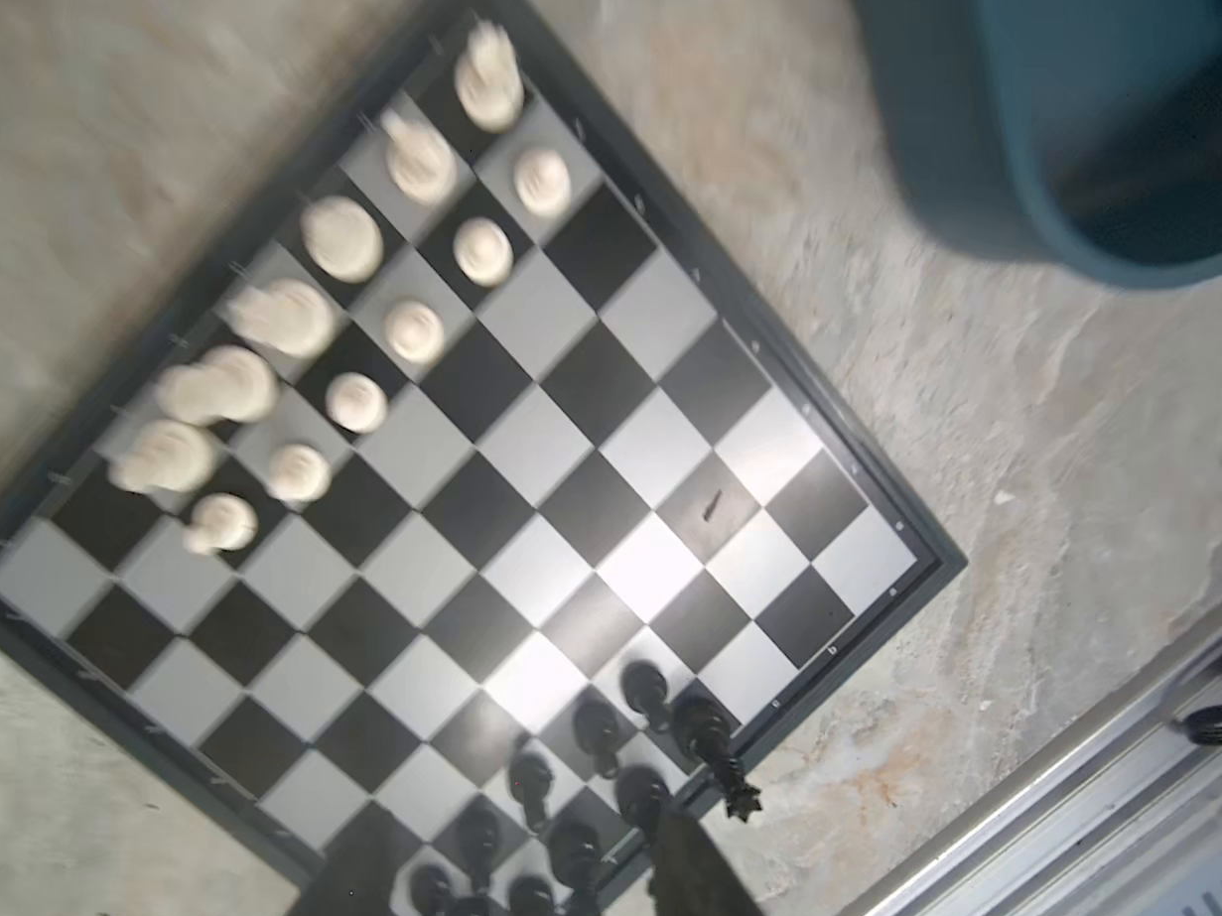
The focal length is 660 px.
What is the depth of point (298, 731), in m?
0.229
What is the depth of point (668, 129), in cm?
22.0
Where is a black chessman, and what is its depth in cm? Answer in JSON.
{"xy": [704, 727], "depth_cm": 23.7}
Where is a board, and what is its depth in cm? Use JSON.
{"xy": [617, 491], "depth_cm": 22.2}
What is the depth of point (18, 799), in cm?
24.8
